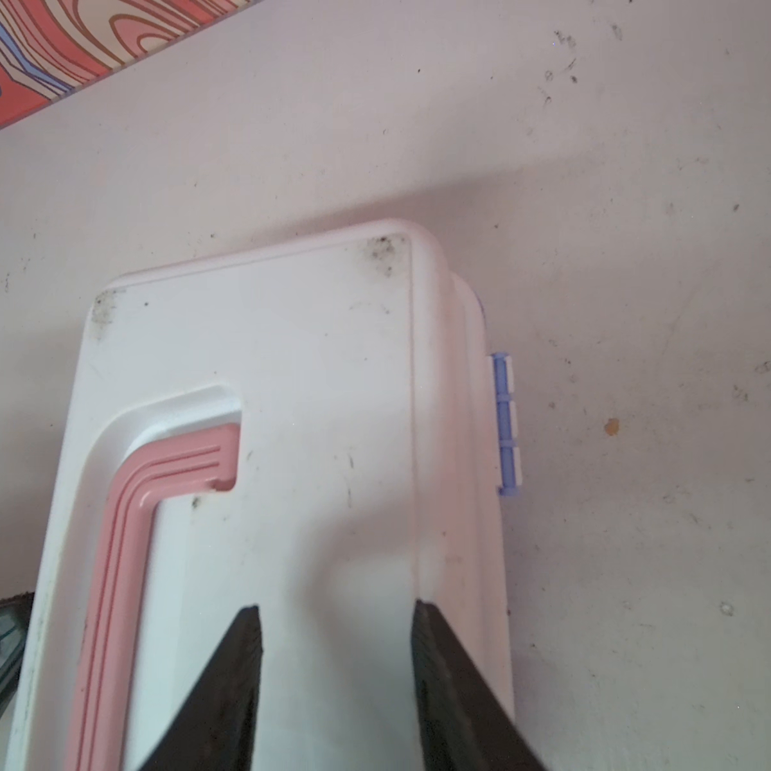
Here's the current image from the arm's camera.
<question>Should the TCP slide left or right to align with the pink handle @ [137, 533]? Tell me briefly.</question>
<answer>The side of the gripper that the pink handle @ [137, 533] is on is the left.</answer>
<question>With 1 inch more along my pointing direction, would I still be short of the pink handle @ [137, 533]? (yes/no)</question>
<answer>Yes</answer>
